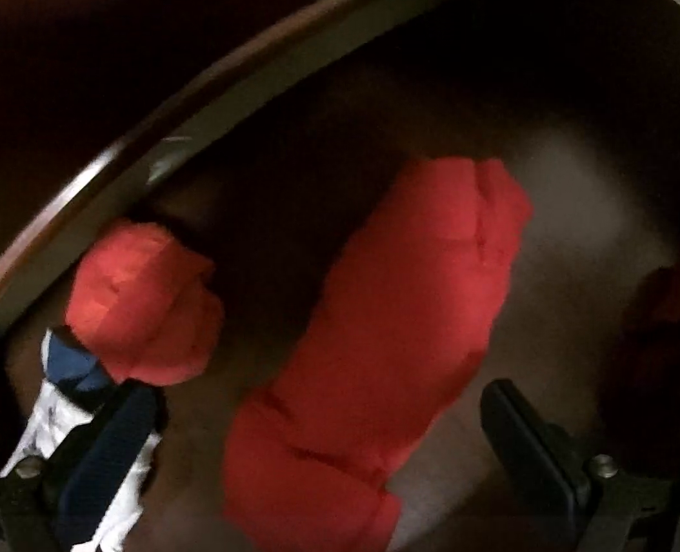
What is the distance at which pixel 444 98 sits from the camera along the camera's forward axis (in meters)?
0.171

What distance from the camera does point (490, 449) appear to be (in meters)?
0.129

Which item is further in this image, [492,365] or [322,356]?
[492,365]

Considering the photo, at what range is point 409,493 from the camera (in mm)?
128

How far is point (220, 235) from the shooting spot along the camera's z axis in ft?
0.539

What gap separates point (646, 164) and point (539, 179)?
0.070 metres

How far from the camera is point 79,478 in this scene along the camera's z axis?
0.058 m

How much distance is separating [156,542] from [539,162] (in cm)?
23.9

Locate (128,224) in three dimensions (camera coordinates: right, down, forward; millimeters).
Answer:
(-85, -21, 141)

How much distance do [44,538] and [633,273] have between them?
0.677 ft

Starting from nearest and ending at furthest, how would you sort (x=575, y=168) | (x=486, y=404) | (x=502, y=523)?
(x=486, y=404), (x=502, y=523), (x=575, y=168)

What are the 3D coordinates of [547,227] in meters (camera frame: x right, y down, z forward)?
(0.087, -0.020, 0.148)

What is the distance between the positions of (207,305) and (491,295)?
0.330 feet

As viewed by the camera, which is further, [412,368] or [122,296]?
[122,296]

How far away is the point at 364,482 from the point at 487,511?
64mm

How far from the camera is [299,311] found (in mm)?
153

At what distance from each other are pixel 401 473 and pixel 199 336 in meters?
0.091

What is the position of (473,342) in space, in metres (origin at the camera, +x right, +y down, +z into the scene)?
(0.038, 0.019, 0.106)

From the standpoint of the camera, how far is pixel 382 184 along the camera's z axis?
0.163m

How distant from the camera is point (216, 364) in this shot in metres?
0.150

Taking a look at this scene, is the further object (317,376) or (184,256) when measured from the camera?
(184,256)

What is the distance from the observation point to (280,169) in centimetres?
17.0

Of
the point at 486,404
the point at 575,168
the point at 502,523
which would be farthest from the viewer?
the point at 575,168
